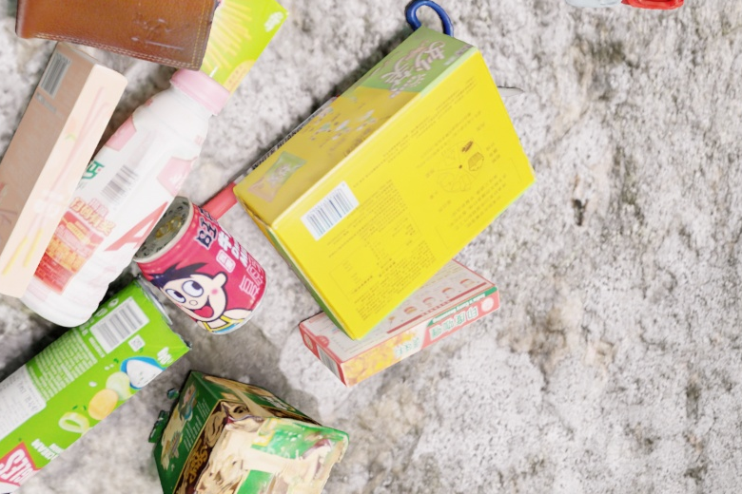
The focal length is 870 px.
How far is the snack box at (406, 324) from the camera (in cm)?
74.7
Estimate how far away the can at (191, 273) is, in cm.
65.5
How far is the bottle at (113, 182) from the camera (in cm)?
60.7
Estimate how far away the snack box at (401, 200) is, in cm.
69.8
